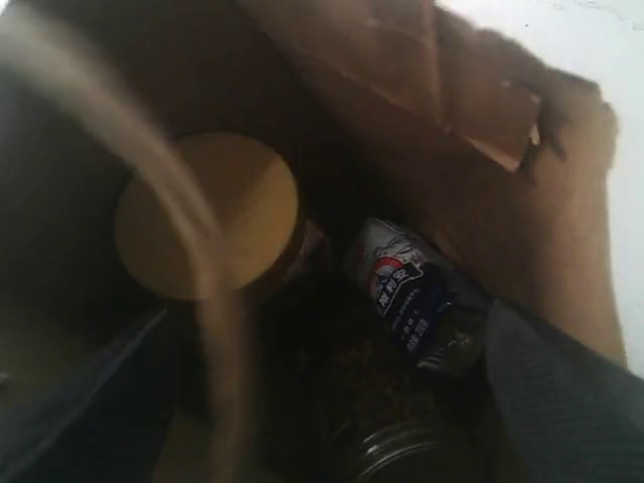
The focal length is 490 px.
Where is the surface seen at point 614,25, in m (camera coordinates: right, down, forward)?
(0.274, -0.181, 0.464)

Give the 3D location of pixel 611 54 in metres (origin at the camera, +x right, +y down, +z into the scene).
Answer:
(0.263, -0.149, 0.451)

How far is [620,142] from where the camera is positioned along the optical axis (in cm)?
41.2

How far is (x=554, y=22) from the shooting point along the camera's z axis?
478 mm

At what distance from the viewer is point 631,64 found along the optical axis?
44.3cm

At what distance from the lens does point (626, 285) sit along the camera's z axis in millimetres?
361

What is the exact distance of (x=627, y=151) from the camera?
1.337 ft

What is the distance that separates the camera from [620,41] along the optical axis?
0.455 meters

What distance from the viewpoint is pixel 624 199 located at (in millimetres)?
390

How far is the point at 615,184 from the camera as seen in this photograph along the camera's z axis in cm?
39.7

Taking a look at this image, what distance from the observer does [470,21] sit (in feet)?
1.629
